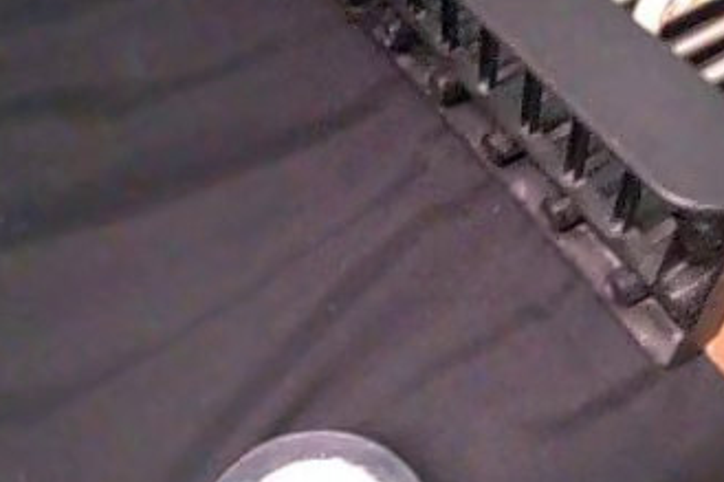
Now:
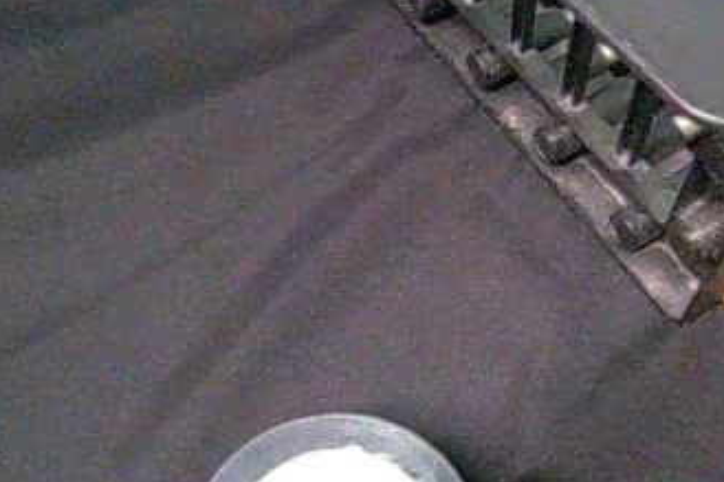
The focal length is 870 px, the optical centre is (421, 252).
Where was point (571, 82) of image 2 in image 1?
[572, 159]
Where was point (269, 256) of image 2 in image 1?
[310, 308]
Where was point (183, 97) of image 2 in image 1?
[233, 169]
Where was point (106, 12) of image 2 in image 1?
[164, 92]
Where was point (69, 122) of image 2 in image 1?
[133, 189]
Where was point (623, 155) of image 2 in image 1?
[617, 223]
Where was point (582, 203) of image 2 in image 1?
[582, 264]
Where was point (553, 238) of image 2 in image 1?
[556, 295]
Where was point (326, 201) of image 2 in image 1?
[359, 261]
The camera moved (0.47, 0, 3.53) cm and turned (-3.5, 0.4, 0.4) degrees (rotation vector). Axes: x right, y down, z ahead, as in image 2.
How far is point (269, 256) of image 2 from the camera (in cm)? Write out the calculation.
Match in image 1: (310, 308)
Lens distortion: small
With the camera's turn undone = (310, 308) rotated by (3.5, -0.4, -0.4) degrees = (304, 256)
Parallax in x = 304 - 269 = 35 px
Pixels from centre = 304 - 421 = -117 px
Depth = (focal length × move right - pixels from centre × move ahead) / parallax = (870 × 0.47 - (-117) × 3.53) / 35 = (408.9 - (-413.01)) / 35 = 821.91 / 35 = 23.5 cm
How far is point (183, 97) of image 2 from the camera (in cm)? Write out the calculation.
Match in image 1: (233, 169)
Lens distortion: small
With the camera's turn undone = (233, 169) rotated by (3.5, -0.4, -0.4) degrees = (224, 116)
Parallax in x = 224 - 183 = 41 px
Pixels from centre = 224 - 421 = -197 px
Depth = (focal length × move right - pixels from centre × move ahead) / parallax = (870 × 0.47 - (-197) × 3.53) / 41 = (408.9 - (-695.41)) / 41 = 1104.31 / 41 = 26.9 cm
